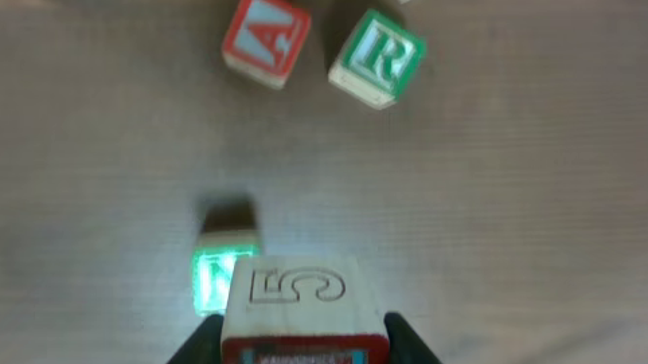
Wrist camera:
Measured from the camera, point (586, 286) is 25.0 centimetres away.
The distance from the camera to point (563, 121) is 23.9 centimetres.
As far as I can tell, point (539, 340) is 24.8 centimetres from the camera.
